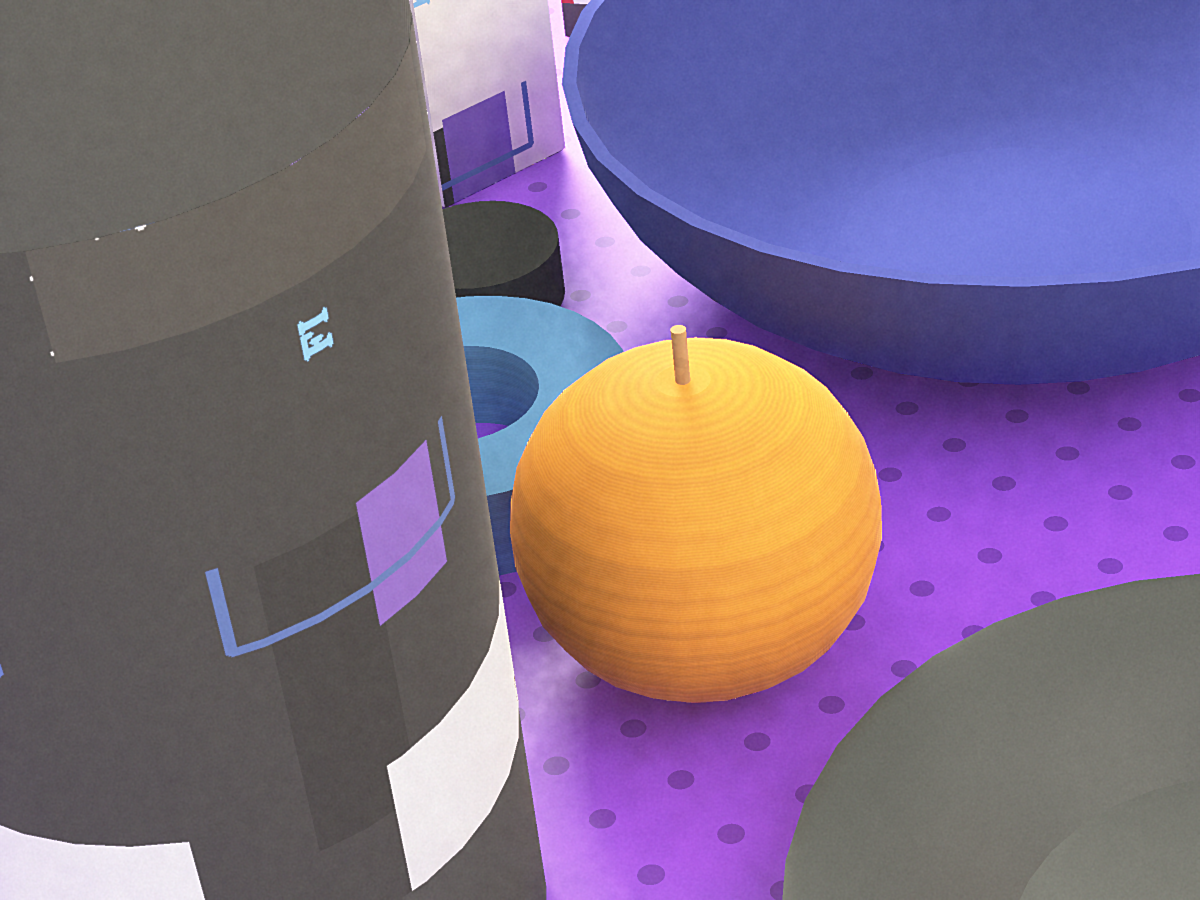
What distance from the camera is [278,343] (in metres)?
0.28

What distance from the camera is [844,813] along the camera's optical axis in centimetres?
37.5

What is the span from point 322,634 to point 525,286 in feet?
0.71

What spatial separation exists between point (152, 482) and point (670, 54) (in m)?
0.29

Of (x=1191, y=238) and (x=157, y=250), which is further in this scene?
(x=1191, y=238)

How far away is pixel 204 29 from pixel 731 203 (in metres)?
0.28

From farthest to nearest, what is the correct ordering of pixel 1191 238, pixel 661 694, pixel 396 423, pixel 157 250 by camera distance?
1. pixel 1191 238
2. pixel 661 694
3. pixel 396 423
4. pixel 157 250

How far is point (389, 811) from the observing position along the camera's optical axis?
1.082ft

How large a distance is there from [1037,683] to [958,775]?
0.076 ft

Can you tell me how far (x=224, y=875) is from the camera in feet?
1.06

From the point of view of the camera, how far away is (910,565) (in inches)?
17.62

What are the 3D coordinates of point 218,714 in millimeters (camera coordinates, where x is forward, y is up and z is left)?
(306, -33, 48)

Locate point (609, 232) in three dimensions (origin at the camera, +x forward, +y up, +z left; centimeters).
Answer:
(55.0, 4.9, -0.2)

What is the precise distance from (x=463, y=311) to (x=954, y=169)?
0.13m

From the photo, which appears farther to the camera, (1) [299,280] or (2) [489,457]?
(2) [489,457]

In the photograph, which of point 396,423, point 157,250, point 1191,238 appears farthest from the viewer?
point 1191,238

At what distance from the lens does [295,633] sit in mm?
305

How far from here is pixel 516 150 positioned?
57.1cm

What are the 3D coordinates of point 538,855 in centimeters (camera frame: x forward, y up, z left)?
(38.2, -6.3, 1.0)

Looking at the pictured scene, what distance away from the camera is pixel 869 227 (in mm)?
534

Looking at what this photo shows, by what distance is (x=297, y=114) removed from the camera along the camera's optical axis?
0.27 meters

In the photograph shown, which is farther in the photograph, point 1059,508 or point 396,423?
point 1059,508

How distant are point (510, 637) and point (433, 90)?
0.513 ft
